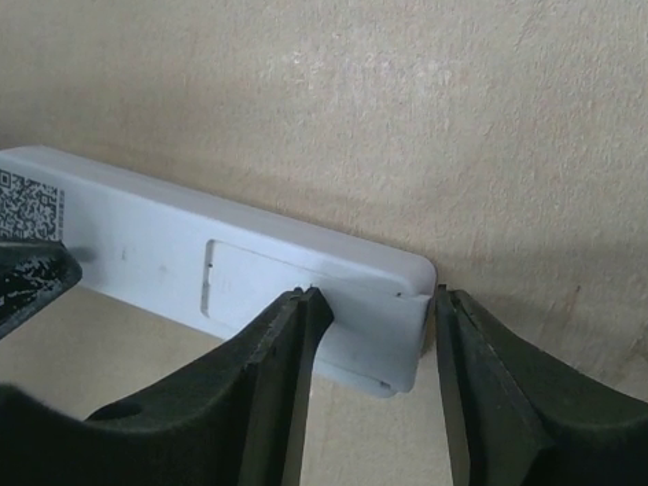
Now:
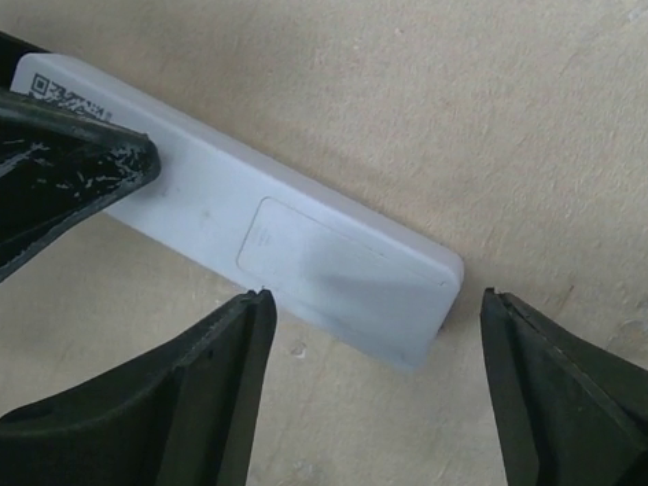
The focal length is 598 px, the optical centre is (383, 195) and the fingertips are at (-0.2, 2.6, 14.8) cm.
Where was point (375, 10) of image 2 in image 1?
[308, 17]
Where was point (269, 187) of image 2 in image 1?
[220, 229]
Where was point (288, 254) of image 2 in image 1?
[247, 294]
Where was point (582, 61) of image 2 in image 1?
[539, 25]
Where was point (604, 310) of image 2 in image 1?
[621, 310]
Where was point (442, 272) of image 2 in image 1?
[395, 282]
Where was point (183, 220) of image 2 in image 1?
[143, 279]
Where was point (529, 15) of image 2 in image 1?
out of view
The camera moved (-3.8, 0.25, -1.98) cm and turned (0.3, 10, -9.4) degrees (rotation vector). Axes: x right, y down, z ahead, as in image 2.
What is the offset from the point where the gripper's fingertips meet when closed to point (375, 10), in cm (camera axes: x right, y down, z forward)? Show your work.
In image 1: (308, 17)
Lens distortion: small
Corrected for the turn = (308, 17) rotated by (-0.3, -10, 9.4) degrees = (231, -4)
Parallax in x = 231 - 375 = -144 px
Pixels from centre = 231 - 383 = -152 px
Depth = (focal length · move right - pixels from centre · move ahead) / parallax = (598 · (-3.8) - (-152) · (-1.98)) / (-144) = (-2272.4 - 300.96) / (-144) = -2573.36 / (-144) = 17.9 cm
Right of the camera = (x - centre x) · depth / focal length = (375 - 383) · 17.9 / 598 = -0.2 cm
Down from the camera = (y - centre y) · depth / focal length = (10 - 195) · 17.9 / 598 = -5.5 cm
From the fingertips = (right, down, depth) - fingertips = (-0.2, -5.5, 17.9) - (-0.2, 2.6, 14.8) = (0.0, -8.1, 3.1) cm
Between the fingers? no
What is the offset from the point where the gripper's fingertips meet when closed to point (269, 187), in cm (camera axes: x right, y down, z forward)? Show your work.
In image 1: (220, 229)
Lens distortion: small
Corrected for the turn = (220, 229) rotated by (-0.3, -10, 9.4) degrees = (97, 197)
Parallax in x = 97 - 269 = -172 px
Pixels from centre = 97 - 383 = -286 px
Depth = (focal length · move right - pixels from centre · move ahead) / parallax = (598 · (-3.8) - (-286) · (-1.98)) / (-172) = (-2272.4 - 566.28) / (-172) = -2838.68 / (-172) = 16.5 cm
Right of the camera = (x - centre x) · depth / focal length = (269 - 383) · 16.5 / 598 = -3.1 cm
Down from the camera = (y - centre y) · depth / focal length = (187 - 195) · 16.5 / 598 = -0.2 cm
From the fingertips = (right, down, depth) - fingertips = (-3.1, -0.2, 16.5) - (-0.2, 2.6, 14.8) = (-2.9, -2.8, 1.7) cm
Between the fingers? no
